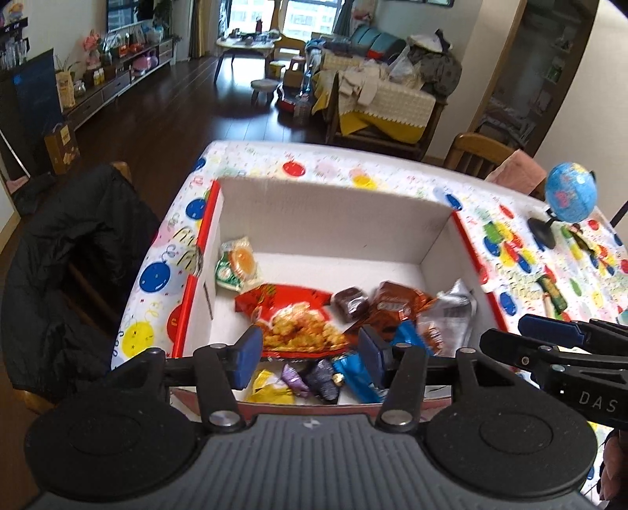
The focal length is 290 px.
Input: How much further from the camera does the brown foil bag at (397, 308) appear to be than the yellow packet at (269, 387)? (Unit: millimetres)
Output: 54 mm.
Input: In terms of distance to the camera, which is greater: the spot at (249, 25) or the silver bag at (451, 310)?
Output: The spot at (249, 25).
Input: Report the depth value at the spot at (106, 321). (Unit: millimetres)
Output: 458 mm.
Input: For this image, determine the depth of the dark wrapped candy at (324, 379). (Unit: millimetres)
Output: 253 mm.
Input: Work out how far the small dark brown packet at (349, 304) is from the camera's viewpoint. (Unit: millimetres)
Output: 316 mm.
Input: closer one? the blue cookie packet at (355, 377) / the green-edged pastry packet at (238, 265)
Output: The blue cookie packet.
Input: In three-dimensional space, how far apart are the small dark brown packet at (349, 304) and the green-edged pastry packet at (238, 265)? (Unit: millimetres)
Output: 128 mm.
